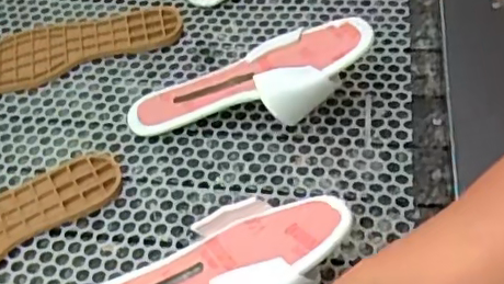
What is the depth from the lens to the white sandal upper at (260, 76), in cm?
65.7
